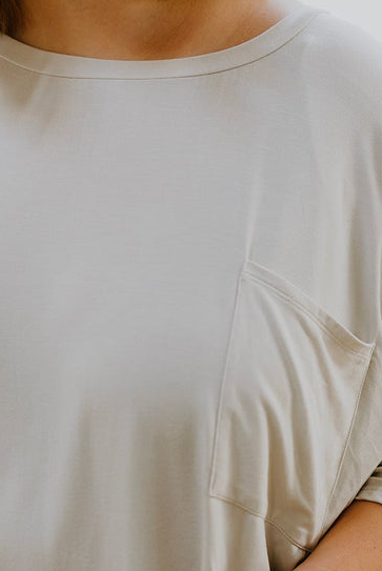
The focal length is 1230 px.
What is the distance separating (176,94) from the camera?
0.91 metres

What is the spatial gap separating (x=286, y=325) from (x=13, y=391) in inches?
7.8

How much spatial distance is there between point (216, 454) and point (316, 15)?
1.12 feet

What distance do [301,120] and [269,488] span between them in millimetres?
264

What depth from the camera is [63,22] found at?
971 mm

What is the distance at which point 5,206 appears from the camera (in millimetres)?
909

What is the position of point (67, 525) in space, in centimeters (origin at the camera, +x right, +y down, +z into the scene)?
(-9, 17, 86)

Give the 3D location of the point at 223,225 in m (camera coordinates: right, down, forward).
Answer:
(0.02, -0.04, 0.86)

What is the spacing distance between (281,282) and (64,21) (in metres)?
0.28

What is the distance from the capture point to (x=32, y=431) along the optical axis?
0.87 metres

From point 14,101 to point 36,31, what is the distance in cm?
7

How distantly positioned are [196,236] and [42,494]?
212 millimetres

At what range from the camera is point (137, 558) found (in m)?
0.86

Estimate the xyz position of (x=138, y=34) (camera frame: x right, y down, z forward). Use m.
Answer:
(-0.04, -0.19, 0.94)

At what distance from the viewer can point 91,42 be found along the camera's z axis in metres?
0.95

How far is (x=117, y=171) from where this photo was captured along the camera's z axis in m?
0.89

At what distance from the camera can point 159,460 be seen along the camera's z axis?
849mm

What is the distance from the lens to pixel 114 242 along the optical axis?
2.87 feet
